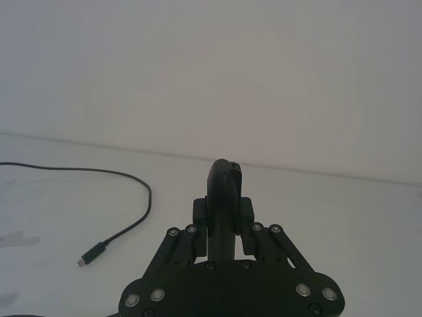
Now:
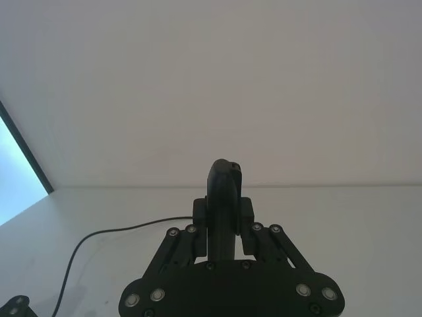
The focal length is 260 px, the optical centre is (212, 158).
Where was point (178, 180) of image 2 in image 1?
[114, 137]
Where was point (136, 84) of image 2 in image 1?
[87, 19]
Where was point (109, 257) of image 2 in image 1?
[17, 194]
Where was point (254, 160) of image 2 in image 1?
[196, 128]
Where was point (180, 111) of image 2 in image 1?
[131, 60]
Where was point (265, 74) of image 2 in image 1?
[223, 41]
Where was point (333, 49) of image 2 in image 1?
[287, 32]
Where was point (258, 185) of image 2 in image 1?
[195, 154]
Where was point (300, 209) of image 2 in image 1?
hidden
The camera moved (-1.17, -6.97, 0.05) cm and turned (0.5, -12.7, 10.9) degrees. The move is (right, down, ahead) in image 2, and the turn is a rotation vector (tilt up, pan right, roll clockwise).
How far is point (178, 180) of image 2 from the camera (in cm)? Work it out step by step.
In image 1: (114, 137)
Lens distortion: small
Corrected for the turn = (114, 137) rotated by (-0.5, 12.7, -10.9) degrees = (174, 153)
Shift in y = 153 − 180 = -27 px
Pixels from centre = 153 − 158 = -5 px
Depth = (focal length × move down − pixels from centre × move ahead) ÷ shift = (260 × (-6.97) − (-5) × 0.05) ÷ (-27) = (-1812.2 − (-0.25)) ÷ (-27) = -1811.95 ÷ (-27) = 67.1 cm
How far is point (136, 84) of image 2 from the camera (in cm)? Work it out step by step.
In image 1: (87, 19)
Lens distortion: small
Corrected for the turn = (87, 19) rotated by (-0.5, 12.7, -10.9) degrees = (131, 52)
Shift in y = 52 − 84 = -32 px
Pixels from centre = 52 − 158 = -106 px
Depth = (focal length × move down − pixels from centre × move ahead) ÷ shift = (260 × (-6.97) − (-106) × 0.05) ÷ (-32) = (-1812.2 − (-5.3)) ÷ (-32) = -1806.9 ÷ (-32) = 56.5 cm
